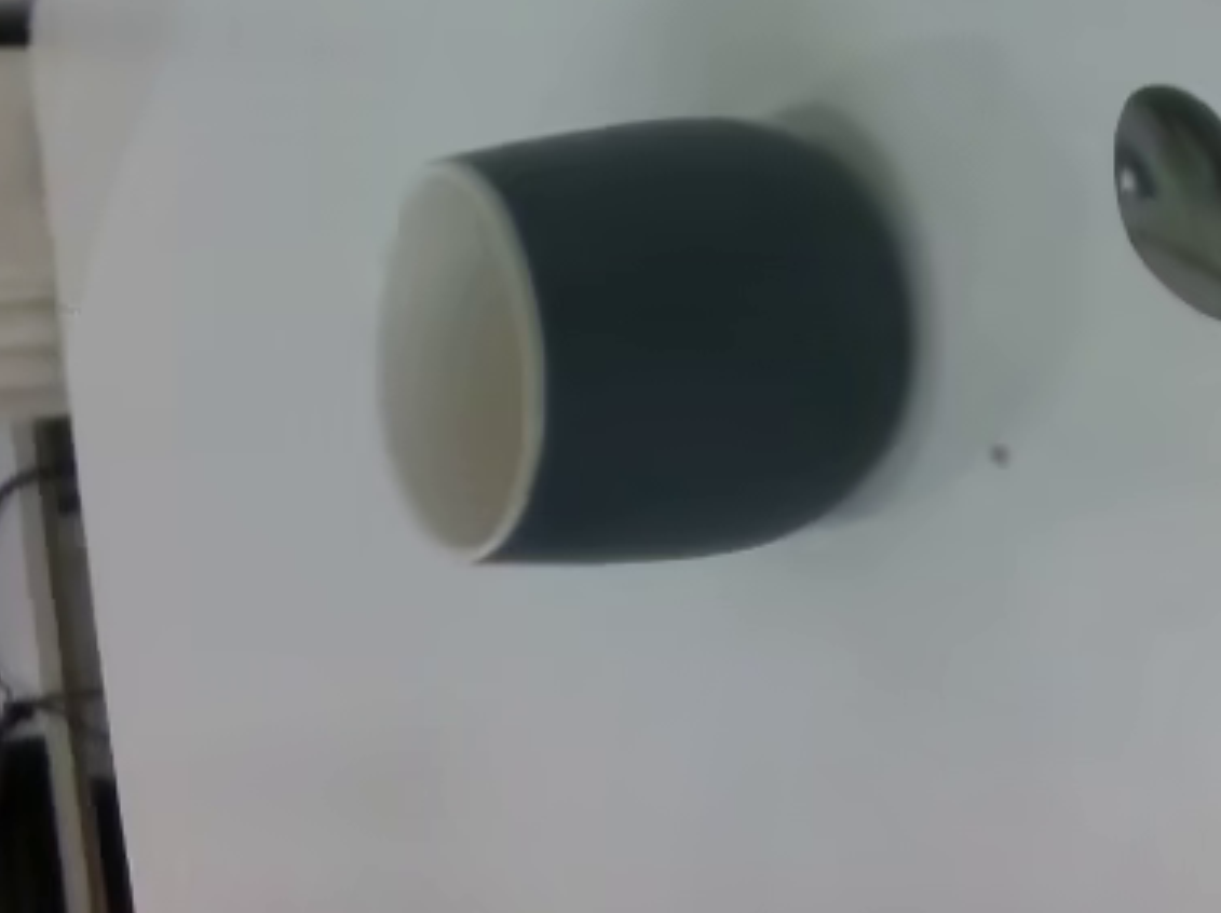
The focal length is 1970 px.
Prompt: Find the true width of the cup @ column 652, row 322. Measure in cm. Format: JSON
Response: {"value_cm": 11.1}

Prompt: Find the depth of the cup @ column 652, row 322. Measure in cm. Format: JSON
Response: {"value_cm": 36.6}

